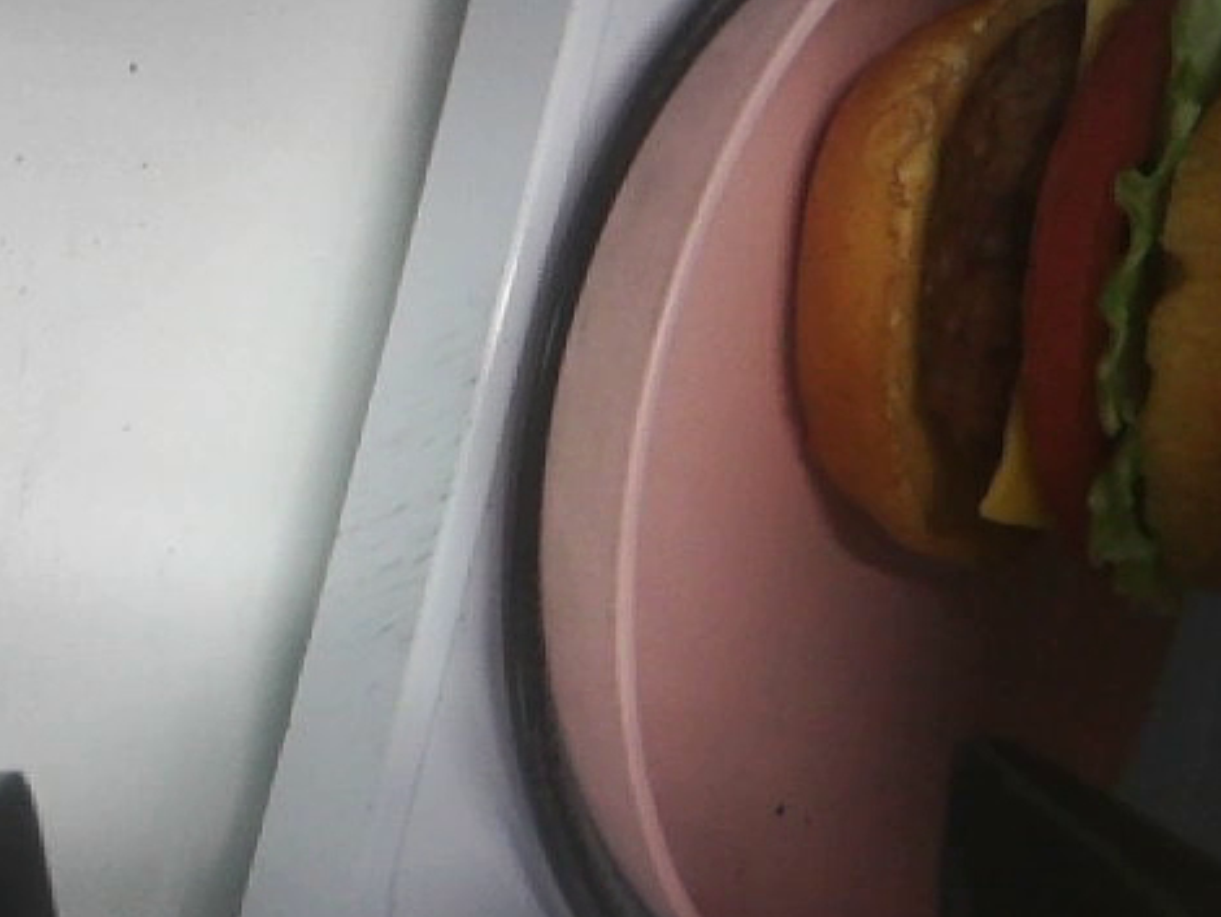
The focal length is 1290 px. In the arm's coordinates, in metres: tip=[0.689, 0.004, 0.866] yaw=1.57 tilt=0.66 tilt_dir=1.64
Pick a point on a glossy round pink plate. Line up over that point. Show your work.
Glossy round pink plate: at (767, 684)
Where the gripper would land: (19, 523)
Error right in the picture ~ 0.128 m
Error up in the picture ~ -0.047 m
Picture right, in the arm's axes = (cos(yaw), sin(yaw)) = (cos(1.57), sin(1.57)) = (0.001, 1.000)
Picture up, in the arm's axes = (-sin(yaw), cos(yaw)) = (-1.000, 0.001)
Move = error right * picture right + error up * picture up = 0.128 * (0.001, 1.000) + (-0.047) * (-1.000, 0.001) = (0.047, 0.128) m
New position = tip + move = (0.689, 0.004) + (0.047, 0.128) = (0.736, 0.132) m
Length of the move = sqrt(0.047**2 + 0.128**2) = 0.136 m
Already lined up (within 0.02 m)? 0.136 >= 0.02, so no
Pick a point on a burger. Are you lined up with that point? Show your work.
Burger: at (1050, 284)
Where the gripper would land: (19, 523)
Error right in the picture ~ 0.132 m
Error up in the picture ~ 0.038 m
Picture right, in the arm's axes = (cos(yaw), sin(yaw)) = (cos(1.57), sin(1.57)) = (0.001, 1.000)
Picture up, in the arm's axes = (-sin(yaw), cos(yaw)) = (-1.000, 0.001)
Move = error right * picture right + error up * picture up = 0.132 * (0.001, 1.000) + 0.038 * (-1.000, 0.001) = (-0.038, 0.132) m
New position = tip + move = (0.689, 0.004) + (-0.038, 0.132) = (0.651, 0.136) m
Length of the move = sqrt((-0.038)**2 + 0.132**2) = 0.137 m
Lined up (within 0.02 m)? 0.137 >= 0.02, so no
